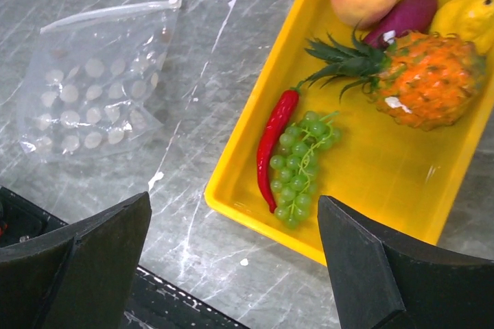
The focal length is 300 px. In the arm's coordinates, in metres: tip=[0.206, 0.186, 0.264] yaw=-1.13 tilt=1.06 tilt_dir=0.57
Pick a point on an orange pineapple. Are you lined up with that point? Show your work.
Orange pineapple: pixel (420, 78)
Going straight down, the gripper lands at: (286, 209)
Gap right in the image ≈ 0.144 m
Gap up in the image ≈ 0.125 m
Image right, in the arm's axes = (cos(yaw), sin(yaw)) = (cos(-1.13), sin(-1.13)) = (0.427, -0.904)
Image up, in the arm's axes = (-sin(yaw), cos(yaw)) = (0.904, 0.427)
Move = gap right × image right + gap up × image up = 0.144 × (0.427, -0.904) + 0.125 × (0.904, 0.427) = (0.174, -0.077) m
Goal = tip + move = (0.206, 0.186) + (0.174, -0.077) = (0.380, 0.109) m
Length of the move = √(0.174² + (-0.077)²) = 0.190 m
Lined up (within 0.02 m)? 0.190 ≥ 0.02, so no
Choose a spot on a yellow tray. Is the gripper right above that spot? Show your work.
Yellow tray: pixel (394, 167)
Going straight down, the gripper lands at: (286, 209)
Gap right in the image ≈ 0.134 m
Gap up in the image ≈ 0.050 m
Image right, in the arm's axes = (cos(yaw), sin(yaw)) = (cos(-1.13), sin(-1.13)) = (0.427, -0.904)
Image up, in the arm's axes = (-sin(yaw), cos(yaw)) = (0.904, 0.427)
Move = gap right × image right + gap up × image up = 0.134 × (0.427, -0.904) + 0.050 × (0.904, 0.427) = (0.102, -0.100) m
Goal = tip + move = (0.206, 0.186) + (0.102, -0.100) = (0.308, 0.086) m
Length of the move = √(0.102² + (-0.100)²) = 0.143 m
Lined up (within 0.02 m)? 0.143 ≥ 0.02, so no
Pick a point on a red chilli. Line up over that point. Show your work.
Red chilli: pixel (277, 123)
Going straight down, the gripper lands at: (286, 209)
Gap right in the image ≈ -0.007 m
Gap up in the image ≈ 0.109 m
Image right, in the arm's axes = (cos(yaw), sin(yaw)) = (cos(-1.13), sin(-1.13)) = (0.427, -0.904)
Image up, in the arm's axes = (-sin(yaw), cos(yaw)) = (0.904, 0.427)
Move = gap right × image right + gap up × image up = -0.007 × (0.427, -0.904) + 0.109 × (0.904, 0.427) = (0.096, 0.053) m
Goal = tip + move = (0.206, 0.186) + (0.096, 0.053) = (0.302, 0.239) m
Length of the move = √(0.096² + 0.053²) = 0.110 m
Lined up already (within 0.02 m)? 0.110 ≥ 0.02, so no
